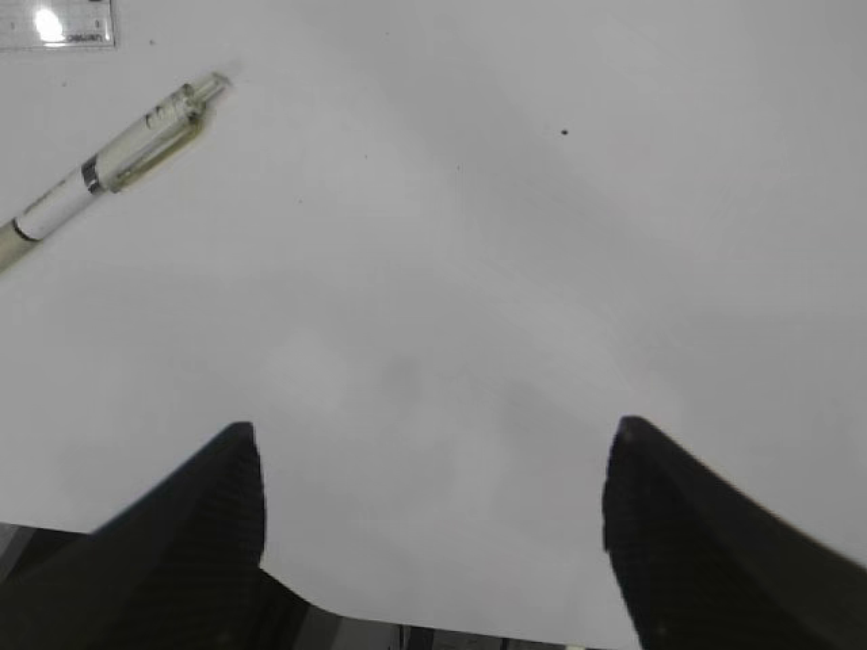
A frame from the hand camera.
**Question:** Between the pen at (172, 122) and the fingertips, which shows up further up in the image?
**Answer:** the pen at (172, 122)

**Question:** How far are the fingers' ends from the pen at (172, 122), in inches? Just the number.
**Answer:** 7

